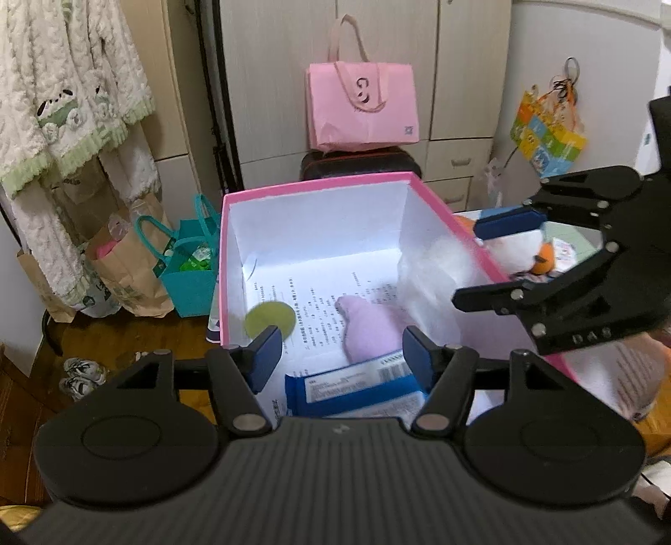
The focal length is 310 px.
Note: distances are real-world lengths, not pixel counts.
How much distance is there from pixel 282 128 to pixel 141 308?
2.417 feet

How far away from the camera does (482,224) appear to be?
8.57 inches

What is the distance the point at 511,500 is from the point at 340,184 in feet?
1.008

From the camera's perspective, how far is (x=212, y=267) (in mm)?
873

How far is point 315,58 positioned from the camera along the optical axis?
2.580 ft

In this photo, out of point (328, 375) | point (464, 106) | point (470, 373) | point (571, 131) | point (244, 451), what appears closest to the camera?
point (244, 451)

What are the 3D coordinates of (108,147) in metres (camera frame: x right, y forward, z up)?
(-0.621, 0.637, 0.301)

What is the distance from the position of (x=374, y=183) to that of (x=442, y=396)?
28.1 centimetres

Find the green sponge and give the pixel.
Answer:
[268,323]

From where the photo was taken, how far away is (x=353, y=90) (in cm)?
79.9

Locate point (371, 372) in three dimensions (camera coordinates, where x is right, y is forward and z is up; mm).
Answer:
(25, 224, -86)

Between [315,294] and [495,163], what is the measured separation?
1.183m

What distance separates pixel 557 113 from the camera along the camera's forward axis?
0.717m

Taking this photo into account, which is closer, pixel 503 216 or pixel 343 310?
pixel 503 216

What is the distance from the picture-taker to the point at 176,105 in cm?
84.1

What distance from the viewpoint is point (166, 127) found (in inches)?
34.53

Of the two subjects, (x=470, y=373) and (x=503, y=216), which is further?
(x=503, y=216)

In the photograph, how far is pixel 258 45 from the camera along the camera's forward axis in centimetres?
71.4
